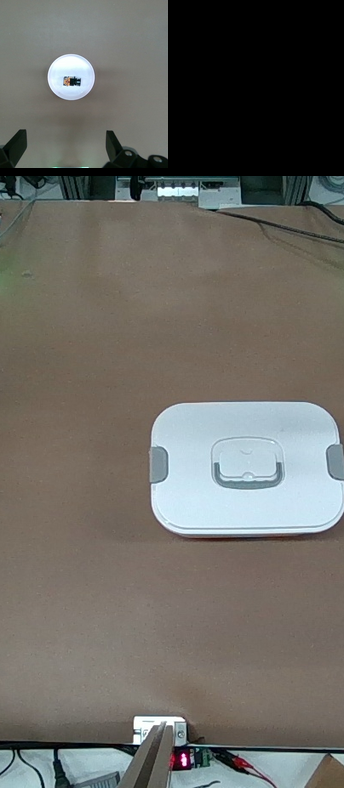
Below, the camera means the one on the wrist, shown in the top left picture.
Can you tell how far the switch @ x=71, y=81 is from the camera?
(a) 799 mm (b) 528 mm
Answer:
b
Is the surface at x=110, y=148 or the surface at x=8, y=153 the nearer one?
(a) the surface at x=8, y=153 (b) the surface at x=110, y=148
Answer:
a
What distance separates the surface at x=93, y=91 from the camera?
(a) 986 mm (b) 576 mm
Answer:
b
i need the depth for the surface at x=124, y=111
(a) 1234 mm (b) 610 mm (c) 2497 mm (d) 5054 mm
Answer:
b
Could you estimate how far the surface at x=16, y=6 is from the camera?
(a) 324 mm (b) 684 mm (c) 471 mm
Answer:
c
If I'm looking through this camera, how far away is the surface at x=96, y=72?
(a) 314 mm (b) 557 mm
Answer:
b
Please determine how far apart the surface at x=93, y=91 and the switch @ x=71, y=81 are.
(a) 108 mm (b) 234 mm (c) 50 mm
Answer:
a
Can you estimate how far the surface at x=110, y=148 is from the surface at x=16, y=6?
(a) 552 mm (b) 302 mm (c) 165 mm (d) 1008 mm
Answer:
a
